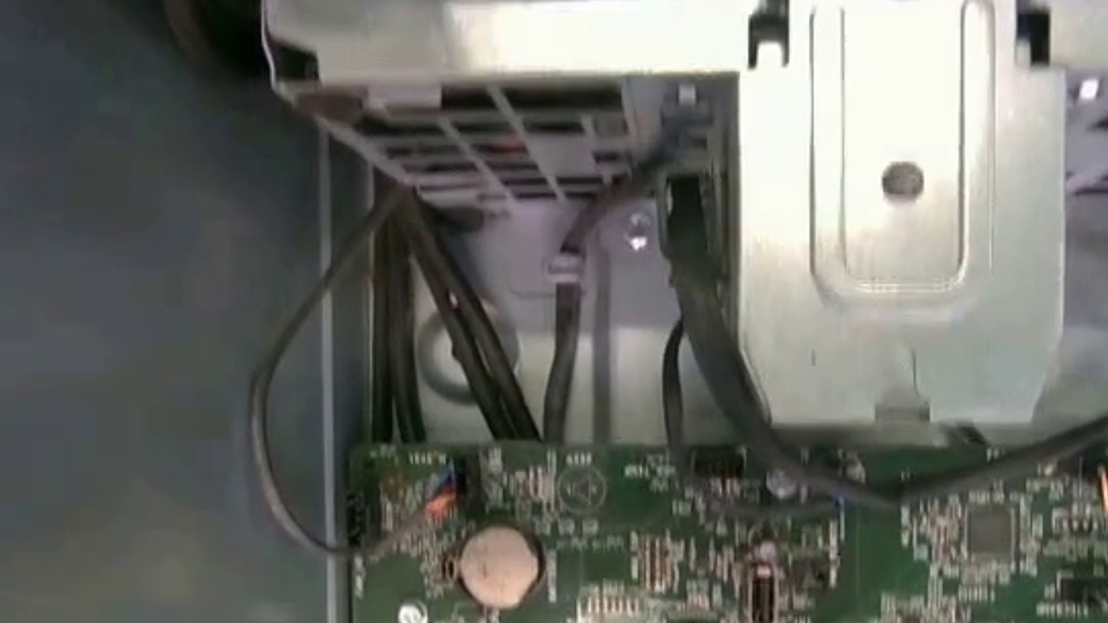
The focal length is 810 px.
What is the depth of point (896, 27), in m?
0.119
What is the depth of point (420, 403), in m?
0.223
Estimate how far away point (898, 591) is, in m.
0.203
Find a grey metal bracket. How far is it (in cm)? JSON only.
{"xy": [900, 223], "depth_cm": 12.0}
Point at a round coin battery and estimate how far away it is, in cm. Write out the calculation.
Pixel: (497, 566)
Endpoints: (470, 594), (527, 538)
Size in the image = sqrt((527 - 470)^2 + (594 - 538)^2) = 80 px
Actual size: about 2.0 cm
Depth = focal length * actual size / size in the image = 810 * 2.0 / 80 = 20.2 cm
